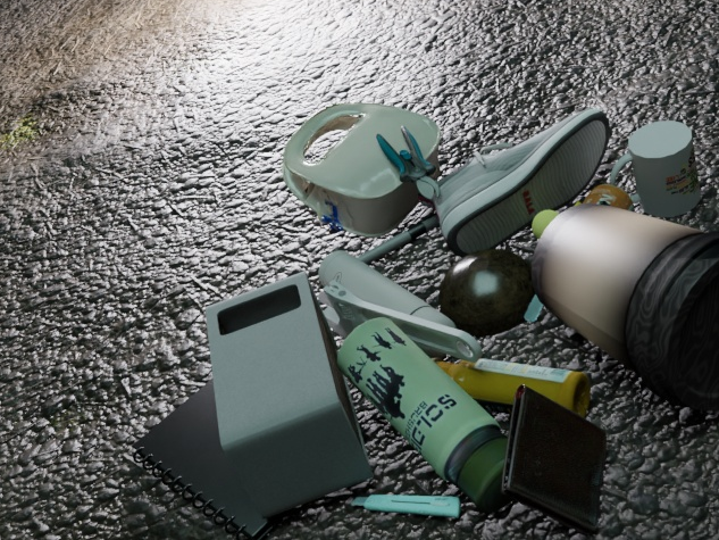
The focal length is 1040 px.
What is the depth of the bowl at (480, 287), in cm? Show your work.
Edges: (439, 292), (534, 292)
Actual span across the line of sight ≈ 11.0 cm
Span in pixels = 534 − 439 = 95 px
Depth = focal length × actual span ÷ span in pixels = 1040 × 11.0 ÷ 95 = 120.4 cm
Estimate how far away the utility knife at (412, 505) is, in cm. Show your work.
Edges: (351, 503), (460, 507)
Actual span across the line of sight ≈ 10.6 cm
Span in pixels = √((460 − 351)² + (507 − 503)²) = 109 px
Depth = focal length × actual span ÷ span in pixels = 1040 × 10.6 ÷ 109 = 101.1 cm
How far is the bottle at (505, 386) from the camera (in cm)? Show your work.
Edges: (440, 368), (590, 389)
Actual span across the line of sight ≈ 15.6 cm
Span in pixels = √((590 − 440)² + (389 − 368)²) = 151 px
Depth = focal length × actual span ÷ span in pixels = 1040 × 15.6 ÷ 151 = 107.4 cm
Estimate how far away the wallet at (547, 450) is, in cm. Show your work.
Edges: (519, 387), (595, 531)
Actual span across the line of sight ≈ 15.1 cm
Span in pixels = √((595 − 519)² + (531 − 387)²) = 163 px
Depth = focal length × actual span ÷ span in pixels = 1040 × 15.1 ÷ 163 = 96.3 cm
